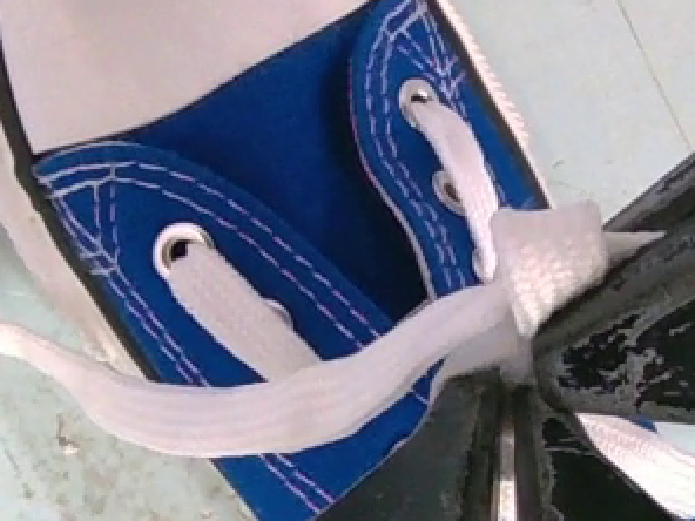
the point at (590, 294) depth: 10.6cm
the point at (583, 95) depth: 22.8cm
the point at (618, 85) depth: 23.1cm
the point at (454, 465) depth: 10.1cm
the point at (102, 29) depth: 16.6cm
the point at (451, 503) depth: 9.1cm
